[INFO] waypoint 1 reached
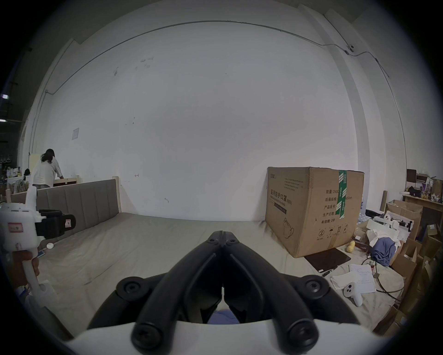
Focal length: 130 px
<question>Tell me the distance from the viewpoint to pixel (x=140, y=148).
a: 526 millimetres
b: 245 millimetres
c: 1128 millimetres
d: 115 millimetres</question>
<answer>c</answer>
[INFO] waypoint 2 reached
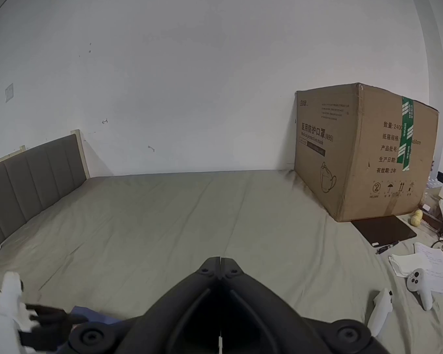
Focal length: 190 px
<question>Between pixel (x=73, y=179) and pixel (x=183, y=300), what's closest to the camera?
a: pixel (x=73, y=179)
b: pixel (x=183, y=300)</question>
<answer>b</answer>
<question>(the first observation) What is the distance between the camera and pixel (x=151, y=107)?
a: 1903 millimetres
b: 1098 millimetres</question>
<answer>b</answer>
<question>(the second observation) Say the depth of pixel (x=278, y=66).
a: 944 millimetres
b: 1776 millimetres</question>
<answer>a</answer>
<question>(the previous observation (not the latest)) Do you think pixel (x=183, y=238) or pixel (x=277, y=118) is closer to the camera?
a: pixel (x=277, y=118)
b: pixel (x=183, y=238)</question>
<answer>b</answer>
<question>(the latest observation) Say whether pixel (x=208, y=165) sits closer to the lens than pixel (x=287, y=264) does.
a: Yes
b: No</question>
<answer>b</answer>
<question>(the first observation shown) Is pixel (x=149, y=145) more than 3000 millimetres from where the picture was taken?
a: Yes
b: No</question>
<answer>b</answer>
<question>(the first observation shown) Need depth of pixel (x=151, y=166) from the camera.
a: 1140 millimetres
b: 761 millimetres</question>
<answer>a</answer>
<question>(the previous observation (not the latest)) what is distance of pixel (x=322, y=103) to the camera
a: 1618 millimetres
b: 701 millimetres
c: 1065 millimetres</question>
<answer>c</answer>
